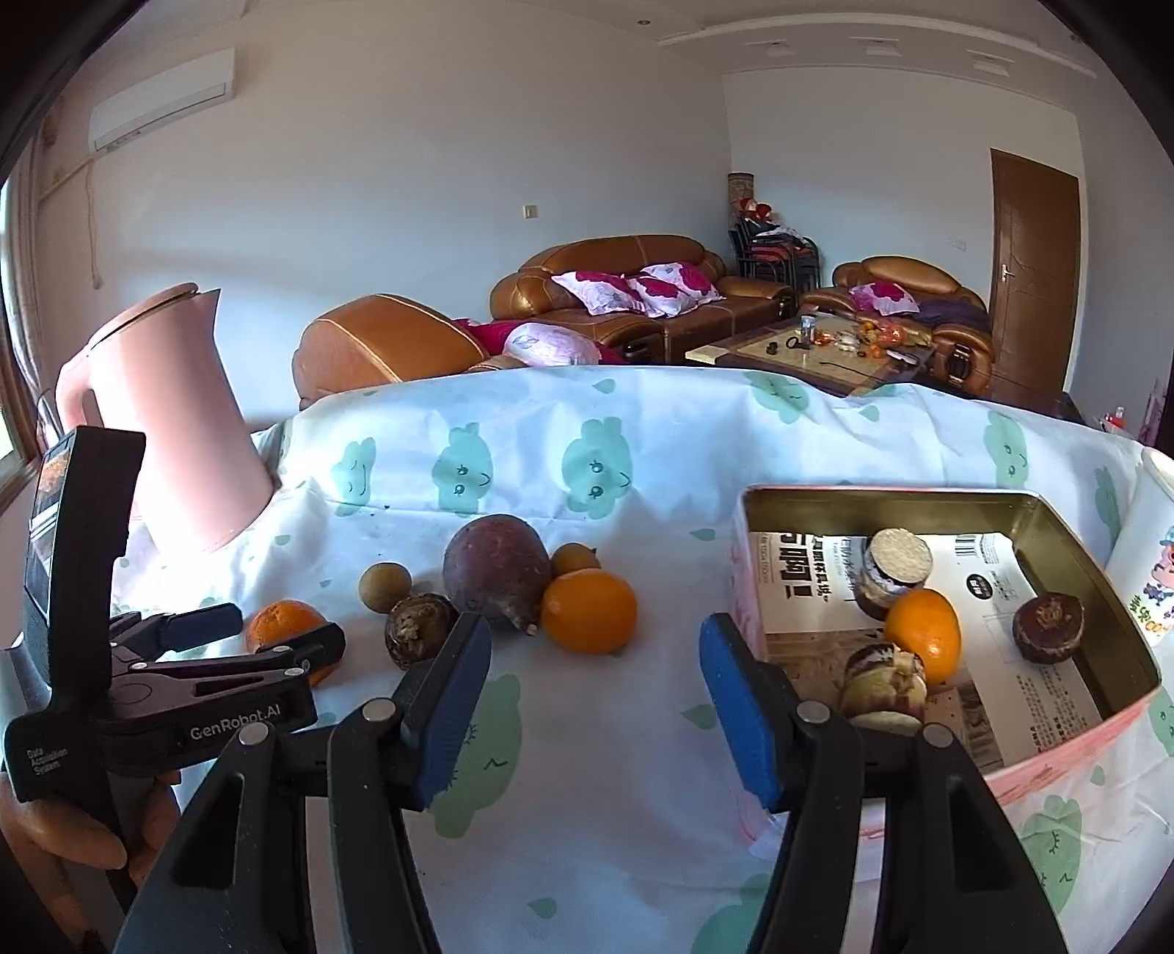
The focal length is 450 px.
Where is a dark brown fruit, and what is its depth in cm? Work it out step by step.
Position in the image: (495, 571)
Edge pixels: (446, 550), (548, 583)
Size in pixels = sqrt((548 - 446)^2 + (583 - 550)^2) = 107 px
True size ≈ 4.5 cm
Distance = focal length * true size / size in pixels = 450 * 4.5 / 107 = 18.9 cm
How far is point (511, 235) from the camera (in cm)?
235.1
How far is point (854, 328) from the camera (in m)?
1.787
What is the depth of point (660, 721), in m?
0.155
